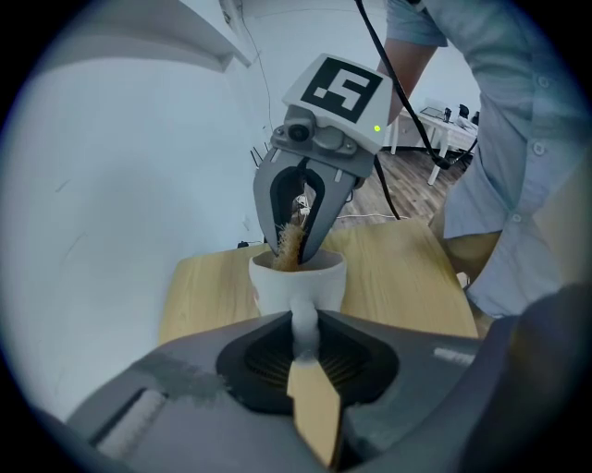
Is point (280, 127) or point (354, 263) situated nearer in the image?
point (280, 127)

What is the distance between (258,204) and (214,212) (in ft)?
1.732

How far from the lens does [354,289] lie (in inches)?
7.55

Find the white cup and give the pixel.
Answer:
(296, 277)

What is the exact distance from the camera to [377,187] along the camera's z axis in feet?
4.251

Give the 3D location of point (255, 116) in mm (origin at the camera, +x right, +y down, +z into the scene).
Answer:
(-434, -1242, 1131)

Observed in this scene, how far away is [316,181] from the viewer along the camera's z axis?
133mm

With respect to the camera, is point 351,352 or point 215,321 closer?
point 351,352

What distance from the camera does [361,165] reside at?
118mm

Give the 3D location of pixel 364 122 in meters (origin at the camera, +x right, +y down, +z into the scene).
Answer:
(0.053, -0.092, 0.086)

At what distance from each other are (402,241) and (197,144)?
0.759 meters

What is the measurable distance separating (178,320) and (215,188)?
0.553m

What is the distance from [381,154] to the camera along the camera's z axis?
165.2 centimetres

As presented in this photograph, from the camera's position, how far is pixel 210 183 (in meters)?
0.532

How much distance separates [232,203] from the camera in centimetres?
72.9

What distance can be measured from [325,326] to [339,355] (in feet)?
0.066

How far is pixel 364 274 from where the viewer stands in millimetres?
200

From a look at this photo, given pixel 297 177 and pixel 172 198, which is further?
pixel 172 198
